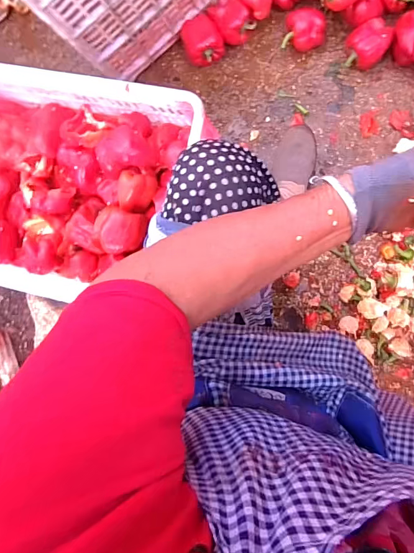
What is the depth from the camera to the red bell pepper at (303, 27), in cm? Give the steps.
Edge pixels: (303, 6), (303, 53)
Physical size across the view: about 10.2 cm
Size in the image = 53 - 6 = 47 px
Focal length: about 380 px
Distance = focal length * physical size / size in the image = 380 * 10.2 / 47 = 82.5 cm
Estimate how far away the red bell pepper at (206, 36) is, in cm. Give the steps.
Edge pixels: (190, 18), (212, 63)
Physical size across the view: about 11.3 cm
Size in the image = sqrt((212 - 190)^2 + (63 - 18)^2) = 50 px
Distance = focal length * physical size / size in the image = 380 * 11.3 / 50 = 85.9 cm
